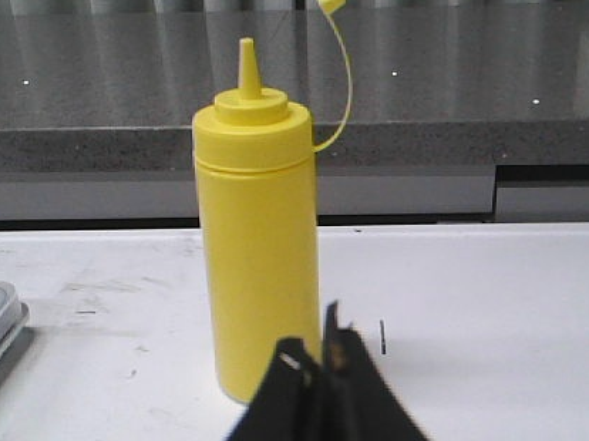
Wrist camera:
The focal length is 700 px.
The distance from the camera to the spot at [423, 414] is 390 mm.
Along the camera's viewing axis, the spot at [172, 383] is 424 mm out.
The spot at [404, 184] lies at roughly 599 mm from the camera.
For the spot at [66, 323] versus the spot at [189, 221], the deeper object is the spot at [189, 221].
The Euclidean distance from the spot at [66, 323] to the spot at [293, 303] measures 196 mm.
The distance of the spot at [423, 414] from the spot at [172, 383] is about 148 mm.
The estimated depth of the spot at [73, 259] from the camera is 576 mm.
